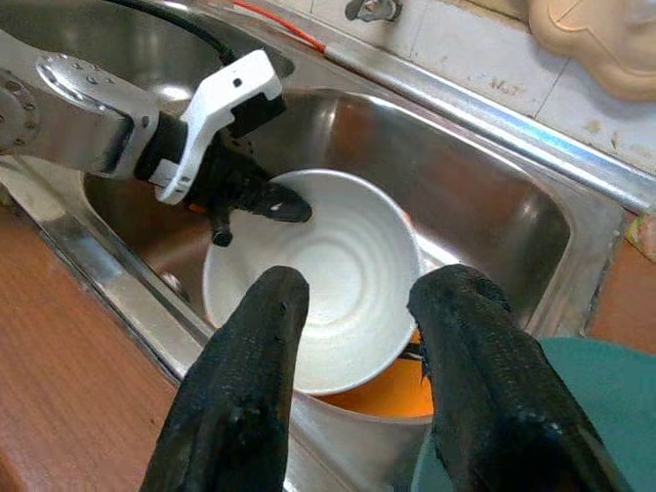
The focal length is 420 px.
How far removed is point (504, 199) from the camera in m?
0.442

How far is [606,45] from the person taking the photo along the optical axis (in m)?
0.410

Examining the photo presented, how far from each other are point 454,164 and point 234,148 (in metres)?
0.286

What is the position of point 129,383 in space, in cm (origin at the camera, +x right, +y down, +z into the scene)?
(-9.4, 6.7, 19.6)

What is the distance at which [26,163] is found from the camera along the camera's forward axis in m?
0.300

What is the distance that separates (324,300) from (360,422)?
0.175 metres

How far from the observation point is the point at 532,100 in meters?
0.487

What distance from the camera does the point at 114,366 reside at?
20.1 cm

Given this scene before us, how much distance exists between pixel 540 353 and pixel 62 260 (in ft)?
0.866

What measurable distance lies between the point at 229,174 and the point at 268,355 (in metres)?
0.237

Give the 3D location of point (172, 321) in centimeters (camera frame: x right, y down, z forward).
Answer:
(-8.3, 4.2, 22.1)

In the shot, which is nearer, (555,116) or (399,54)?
(555,116)

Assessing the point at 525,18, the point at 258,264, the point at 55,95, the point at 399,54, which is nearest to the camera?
the point at 55,95

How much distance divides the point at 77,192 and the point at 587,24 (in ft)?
1.620

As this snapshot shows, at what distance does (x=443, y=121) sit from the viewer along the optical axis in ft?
1.606

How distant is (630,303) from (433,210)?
0.231 metres

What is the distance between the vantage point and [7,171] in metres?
0.289

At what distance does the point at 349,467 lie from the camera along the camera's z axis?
17.9cm

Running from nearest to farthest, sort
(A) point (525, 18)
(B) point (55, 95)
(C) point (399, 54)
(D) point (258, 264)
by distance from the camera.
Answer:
(B) point (55, 95) → (D) point (258, 264) → (A) point (525, 18) → (C) point (399, 54)

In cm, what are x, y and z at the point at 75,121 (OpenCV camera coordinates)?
(-14.0, -6.8, 22.8)

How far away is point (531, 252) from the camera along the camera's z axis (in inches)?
15.79

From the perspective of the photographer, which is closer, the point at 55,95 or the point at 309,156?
the point at 55,95

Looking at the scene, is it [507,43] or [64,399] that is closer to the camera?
[64,399]
